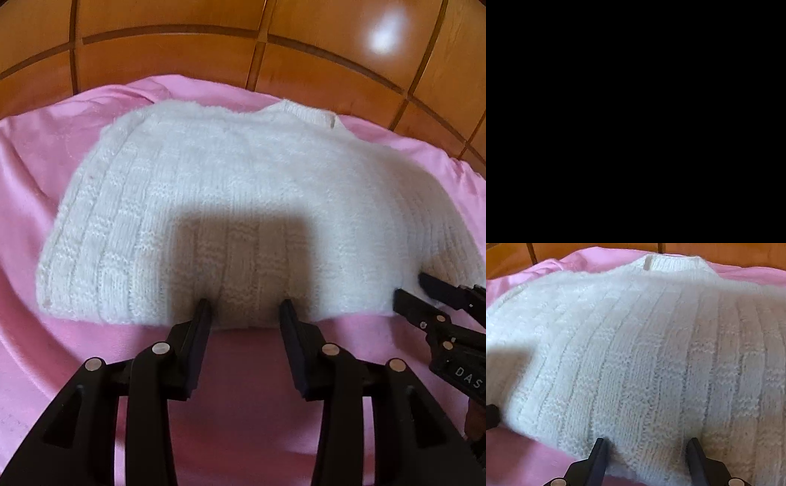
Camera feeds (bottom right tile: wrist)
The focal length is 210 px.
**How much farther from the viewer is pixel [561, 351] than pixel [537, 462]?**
It's 24 mm deeper.

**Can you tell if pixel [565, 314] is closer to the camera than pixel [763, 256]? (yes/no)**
yes

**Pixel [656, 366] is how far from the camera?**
I'd estimate 133 mm.

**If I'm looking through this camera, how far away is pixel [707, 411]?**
Close to 116 mm.

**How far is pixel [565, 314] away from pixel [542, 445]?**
Roughly 119 mm in a straight line.

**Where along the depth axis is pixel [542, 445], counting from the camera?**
It's about 140 mm away.

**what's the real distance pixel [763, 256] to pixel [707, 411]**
Straight line: 455 mm.

